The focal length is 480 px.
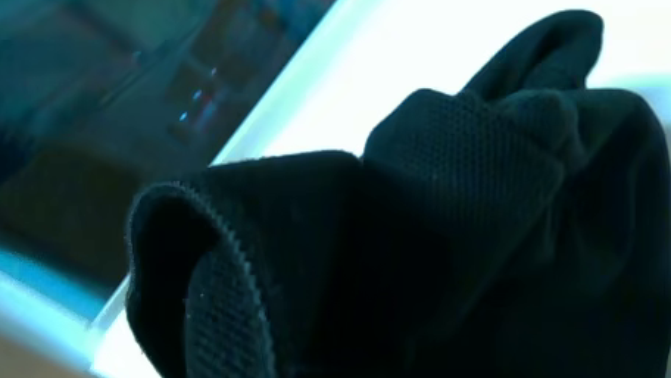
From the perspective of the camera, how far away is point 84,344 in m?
0.504

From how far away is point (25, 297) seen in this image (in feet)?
1.612

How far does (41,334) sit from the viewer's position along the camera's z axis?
484 mm

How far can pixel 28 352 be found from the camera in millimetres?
468

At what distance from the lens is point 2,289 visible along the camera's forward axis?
0.482m
